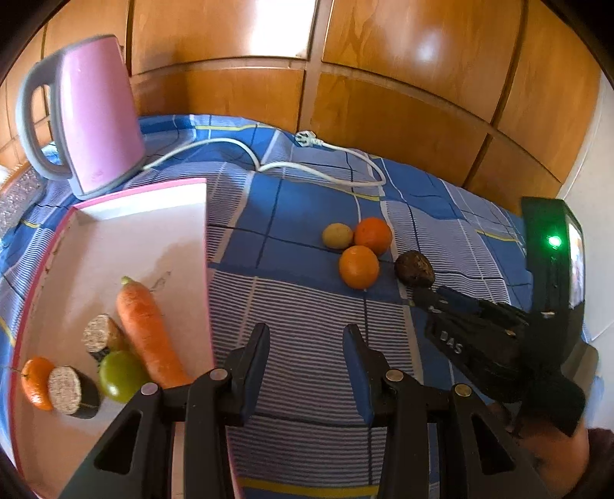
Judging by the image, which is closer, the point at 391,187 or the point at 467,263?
the point at 467,263

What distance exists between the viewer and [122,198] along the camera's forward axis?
191mm

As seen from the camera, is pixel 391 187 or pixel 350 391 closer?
pixel 350 391

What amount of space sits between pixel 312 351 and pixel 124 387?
0.407ft

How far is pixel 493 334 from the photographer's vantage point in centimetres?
9.8

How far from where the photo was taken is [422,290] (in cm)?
19.1

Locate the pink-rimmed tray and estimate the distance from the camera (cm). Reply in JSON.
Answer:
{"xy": [153, 200], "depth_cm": 20.6}

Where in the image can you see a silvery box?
[19,191]

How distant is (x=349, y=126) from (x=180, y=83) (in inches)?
13.13

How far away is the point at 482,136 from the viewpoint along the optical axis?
1.075 ft

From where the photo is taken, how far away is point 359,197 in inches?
11.07

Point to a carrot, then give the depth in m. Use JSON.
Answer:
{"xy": [146, 334], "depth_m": 0.112}

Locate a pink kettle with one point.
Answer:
[96, 114]

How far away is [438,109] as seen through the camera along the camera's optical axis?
12.28 inches

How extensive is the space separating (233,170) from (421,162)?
0.369m

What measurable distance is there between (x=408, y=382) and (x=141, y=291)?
0.156 meters

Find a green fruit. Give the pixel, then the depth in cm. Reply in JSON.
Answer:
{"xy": [121, 376], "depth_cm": 8.9}

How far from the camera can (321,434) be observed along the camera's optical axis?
0.116m

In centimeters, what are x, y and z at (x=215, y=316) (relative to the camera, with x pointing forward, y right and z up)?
(15.7, -6.4, -3.5)

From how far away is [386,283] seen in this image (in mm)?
208

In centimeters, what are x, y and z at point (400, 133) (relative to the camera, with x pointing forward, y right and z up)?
(36.4, 17.9, 25.2)

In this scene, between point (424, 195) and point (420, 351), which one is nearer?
point (420, 351)
